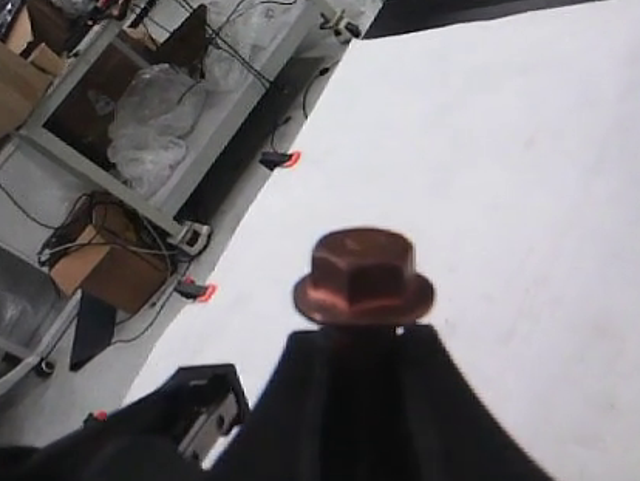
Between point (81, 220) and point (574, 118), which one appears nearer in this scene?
point (574, 118)

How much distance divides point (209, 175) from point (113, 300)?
439 millimetres

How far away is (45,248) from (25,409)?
1.536 ft

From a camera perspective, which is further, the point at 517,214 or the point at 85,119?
the point at 85,119

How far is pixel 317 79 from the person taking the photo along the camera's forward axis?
207.7cm

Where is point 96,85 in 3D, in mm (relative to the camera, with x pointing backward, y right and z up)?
(-2105, -614, 427)

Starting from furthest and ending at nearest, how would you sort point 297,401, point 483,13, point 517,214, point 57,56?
point 57,56 → point 483,13 → point 517,214 → point 297,401

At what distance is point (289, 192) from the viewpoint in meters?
0.690

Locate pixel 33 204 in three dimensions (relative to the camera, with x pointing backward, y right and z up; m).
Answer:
(-2.161, -0.792, 0.102)

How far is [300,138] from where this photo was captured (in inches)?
29.07

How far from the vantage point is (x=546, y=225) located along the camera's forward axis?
1.534ft

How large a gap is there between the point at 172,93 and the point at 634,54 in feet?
5.527

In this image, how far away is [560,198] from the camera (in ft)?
1.551

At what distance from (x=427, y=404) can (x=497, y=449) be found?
0.012 m

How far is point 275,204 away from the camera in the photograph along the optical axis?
693 mm

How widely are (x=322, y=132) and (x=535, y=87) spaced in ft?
0.750

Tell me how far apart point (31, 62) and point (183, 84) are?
0.376 meters

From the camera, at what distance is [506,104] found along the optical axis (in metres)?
0.564

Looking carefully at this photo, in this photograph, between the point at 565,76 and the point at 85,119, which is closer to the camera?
the point at 565,76

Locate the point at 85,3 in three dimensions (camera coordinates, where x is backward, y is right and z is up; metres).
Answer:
(-1.896, -0.585, 0.592)

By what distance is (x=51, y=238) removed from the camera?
2.171 m

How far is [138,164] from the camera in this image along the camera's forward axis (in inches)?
81.14

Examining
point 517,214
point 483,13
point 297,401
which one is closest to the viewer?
point 297,401
